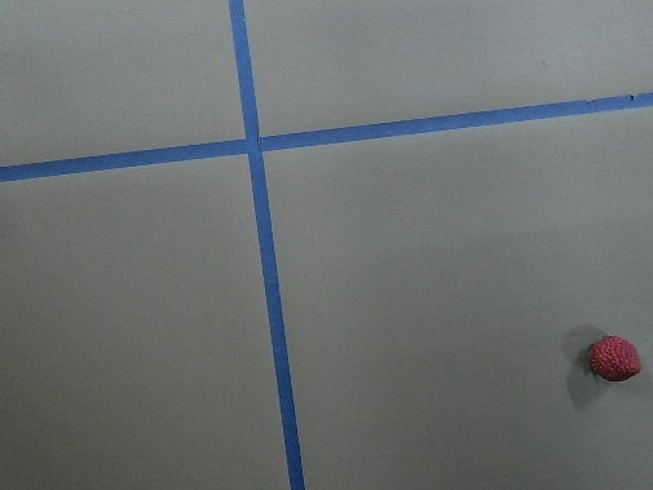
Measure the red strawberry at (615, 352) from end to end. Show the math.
Actual size ≈ 2.9 cm
Edge pixels: (615, 336), (615, 380)
Size in the image = 380 - 336 = 44 px
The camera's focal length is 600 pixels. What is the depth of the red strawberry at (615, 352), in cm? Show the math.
Depth = focal length · actual size / size in the image = 600 · 2.9 / 44 = 39.5 cm
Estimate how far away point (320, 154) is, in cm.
41.2
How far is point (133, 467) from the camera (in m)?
0.412
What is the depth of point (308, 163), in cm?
41.2
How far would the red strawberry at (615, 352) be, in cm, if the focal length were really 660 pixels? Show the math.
Depth = focal length · actual size / size in the image = 660 · 2.9 / 44 = 43.5 cm
